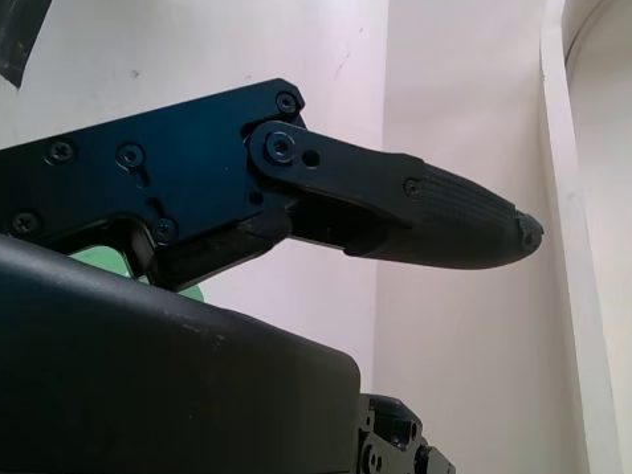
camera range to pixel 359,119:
696 millimetres
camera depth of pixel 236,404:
72 millimetres
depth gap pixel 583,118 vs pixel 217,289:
455 millimetres
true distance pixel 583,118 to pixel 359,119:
378 millimetres
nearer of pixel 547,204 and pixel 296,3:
pixel 296,3
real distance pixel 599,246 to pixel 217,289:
610 millimetres
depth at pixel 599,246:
739 millimetres
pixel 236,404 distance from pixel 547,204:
769 millimetres
